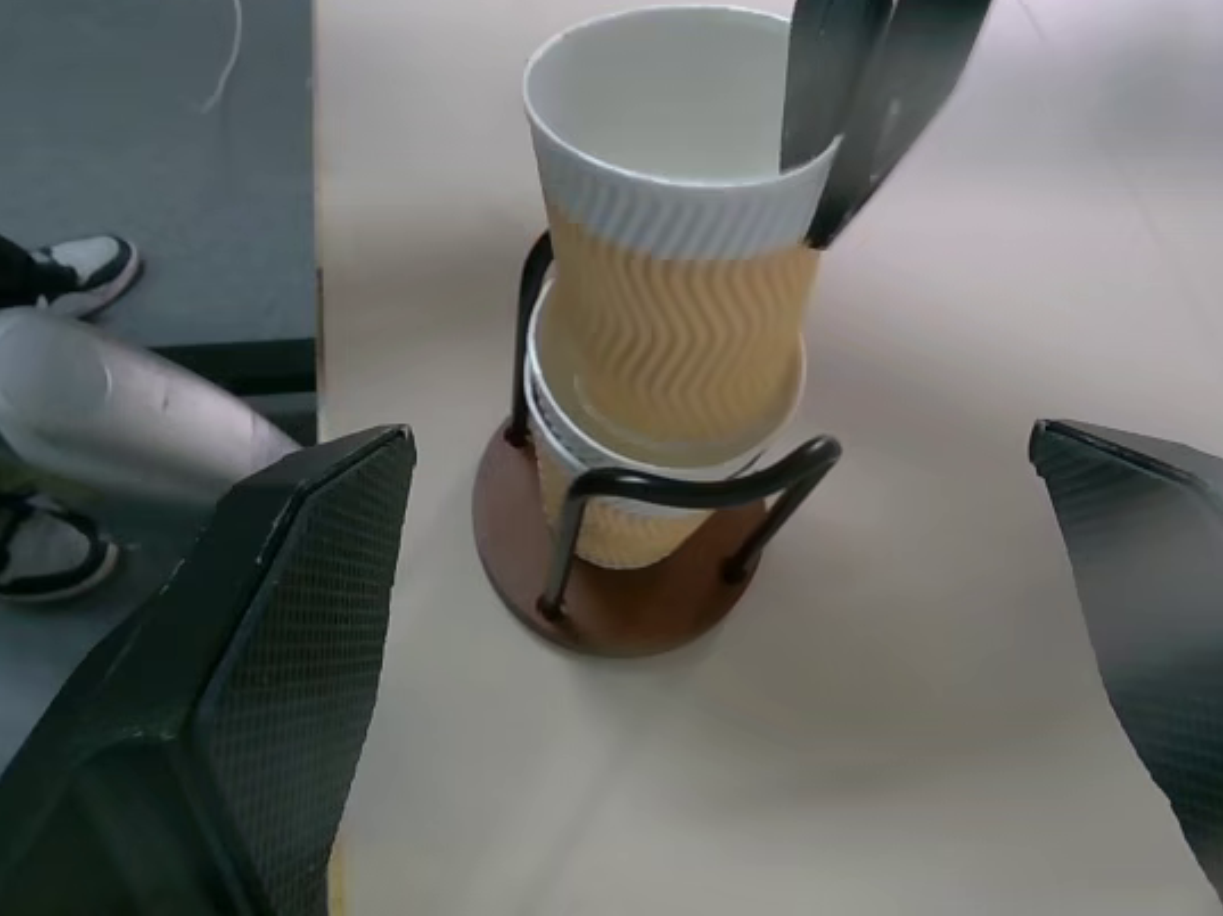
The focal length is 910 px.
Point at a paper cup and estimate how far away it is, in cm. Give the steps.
Position in the image: (654, 105)
Edge pixels: (664, 9), (717, 448)
Size in pixels = √((717 − 664)² + (448 − 9)²) = 442 px
True size ≈ 9.9 cm
Depth = focal length × true size ÷ size in pixels = 910 × 9.9 ÷ 442 = 20.4 cm
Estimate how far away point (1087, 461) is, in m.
0.09
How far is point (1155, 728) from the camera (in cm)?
8.0
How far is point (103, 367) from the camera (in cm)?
47.2
